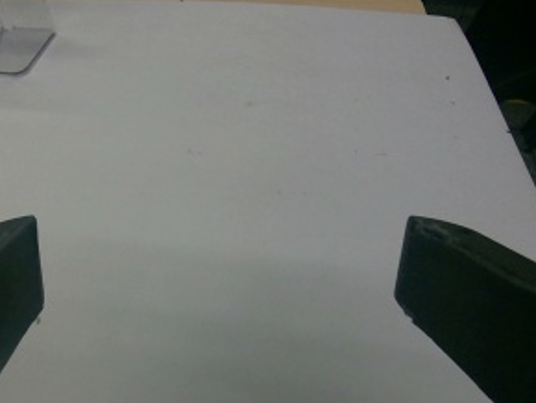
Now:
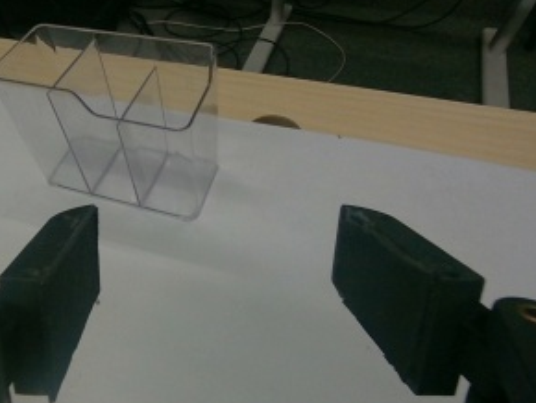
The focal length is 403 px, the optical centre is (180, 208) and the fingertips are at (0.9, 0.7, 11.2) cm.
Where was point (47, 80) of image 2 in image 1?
out of view
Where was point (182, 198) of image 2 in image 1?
[11, 60]
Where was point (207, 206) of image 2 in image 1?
[40, 64]
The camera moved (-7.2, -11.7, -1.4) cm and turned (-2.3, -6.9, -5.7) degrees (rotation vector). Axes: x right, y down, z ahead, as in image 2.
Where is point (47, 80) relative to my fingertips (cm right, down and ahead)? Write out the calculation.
Same point in image 1: out of view, so can't triangulate
Depth by eye ≈ 27.3 cm
Right of the camera = (x - centre x) · depth / focal length = (47 - 180) · 27.3 / 403 = -9.0 cm
Down from the camera = (y - centre y) · depth / focal length = (80 - 208) · 27.3 / 403 = -8.7 cm
From the fingertips = (right, down, depth) - fingertips = (-9.0, -8.7, 27.3) - (0.9, 0.7, 11.2) = (-9.9, -9.4, 16.1) cm
Would closing now pinch that exact spot? no
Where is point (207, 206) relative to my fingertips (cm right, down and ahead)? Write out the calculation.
Same point in image 1: (40, 64)
Lens distortion: small
Without the rotation = (40, 64) rotated by (2.3, 6.9, 5.7) degrees = (106, 40)
Shift in y = 40 - 206 = -166 px
Pixels from centre = 40 - 208 = -168 px
Depth = (focal length · move down - pixels from centre · move ahead) / shift = (403 · (-11.7) - (-168) · (-1.4)) / (-166) = (-4715.1 - 235.2) / (-166) = -4950.3 / (-166) = 29.8 cm
Right of the camera = (x - centre x) · depth / focal length = (207 - 180) · 29.8 / 403 = 2.0 cm
Down from the camera = (y - centre y) · depth / focal length = (206 - 208) · 29.8 / 403 = -0.1 cm
From the fingertips = (right, down, depth) - fingertips = (2.0, -0.1, 29.8) - (0.9, 0.7, 11.2) = (1.1, -0.8, 18.6) cm
Would closing now pinch that exact spot? no
